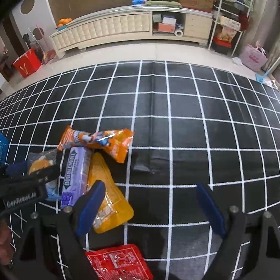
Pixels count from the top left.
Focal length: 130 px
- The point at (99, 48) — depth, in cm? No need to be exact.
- 113 centimetres.
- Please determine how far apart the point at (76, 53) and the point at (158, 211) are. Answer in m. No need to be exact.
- 1.72 metres.
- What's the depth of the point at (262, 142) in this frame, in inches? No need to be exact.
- 6 inches.
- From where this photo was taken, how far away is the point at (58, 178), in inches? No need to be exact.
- 6 inches.
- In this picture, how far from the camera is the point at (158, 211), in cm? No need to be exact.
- 13 centimetres.
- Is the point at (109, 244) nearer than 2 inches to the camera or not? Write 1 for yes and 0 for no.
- 0
